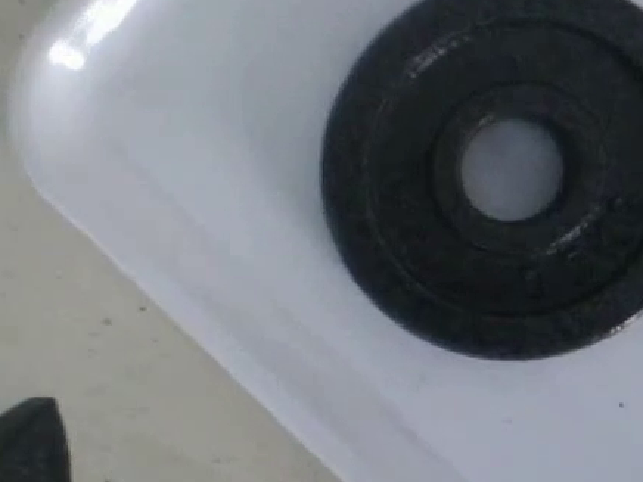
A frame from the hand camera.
Prompt: how far from the black plate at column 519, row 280 are the gripper tips right now
Response: 68 mm

Prompt: Would the gripper have to move left or right to meet the white tray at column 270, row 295?
Response: left

Prompt: How far past the fingertips, in the pointing direction, is the white tray?
Response: 72 mm

